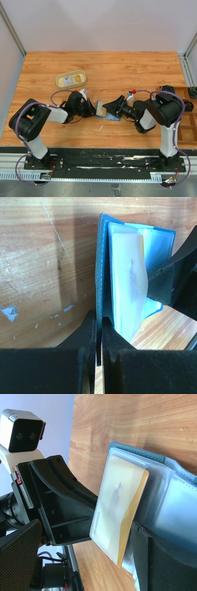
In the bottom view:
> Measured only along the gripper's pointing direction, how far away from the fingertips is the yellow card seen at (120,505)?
around 13 millimetres
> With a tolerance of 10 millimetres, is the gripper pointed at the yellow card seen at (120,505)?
no
